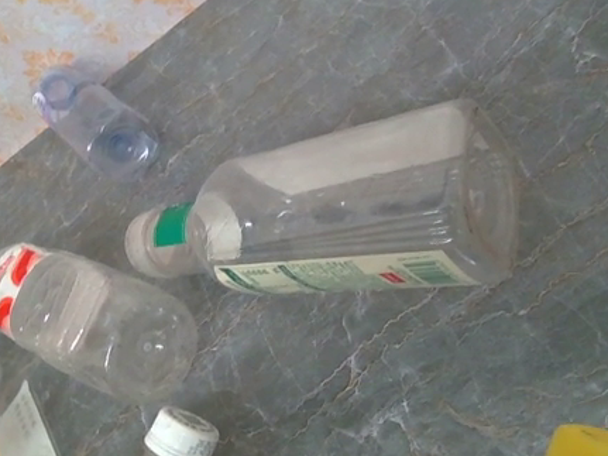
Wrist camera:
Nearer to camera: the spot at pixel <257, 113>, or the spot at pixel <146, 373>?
the spot at pixel <146, 373>
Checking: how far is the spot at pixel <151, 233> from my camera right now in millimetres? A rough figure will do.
about 296mm
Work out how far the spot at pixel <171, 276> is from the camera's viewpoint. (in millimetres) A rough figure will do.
about 312mm
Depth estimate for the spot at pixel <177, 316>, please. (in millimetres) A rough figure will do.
about 286mm
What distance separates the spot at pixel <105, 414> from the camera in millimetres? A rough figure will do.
about 328mm
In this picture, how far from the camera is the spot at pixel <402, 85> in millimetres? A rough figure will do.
about 301mm
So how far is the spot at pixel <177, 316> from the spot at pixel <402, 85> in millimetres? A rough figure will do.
about 172mm
